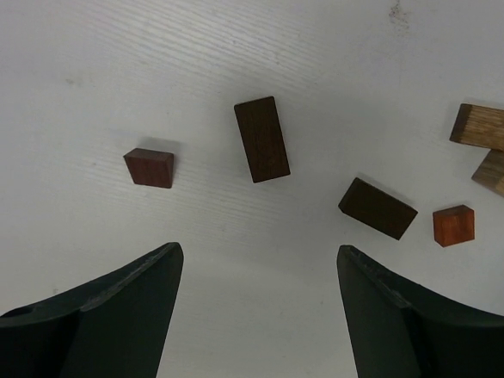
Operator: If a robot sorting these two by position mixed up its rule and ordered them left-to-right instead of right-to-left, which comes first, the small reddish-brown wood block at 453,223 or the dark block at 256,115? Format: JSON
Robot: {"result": "the dark block"}
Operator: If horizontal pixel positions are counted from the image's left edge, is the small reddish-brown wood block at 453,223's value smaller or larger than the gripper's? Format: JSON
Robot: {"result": "larger"}
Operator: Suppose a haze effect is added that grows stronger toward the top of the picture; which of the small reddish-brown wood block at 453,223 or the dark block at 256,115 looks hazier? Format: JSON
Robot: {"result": "the dark block"}
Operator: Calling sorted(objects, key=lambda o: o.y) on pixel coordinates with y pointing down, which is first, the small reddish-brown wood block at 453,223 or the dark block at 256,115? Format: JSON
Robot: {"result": "the dark block"}
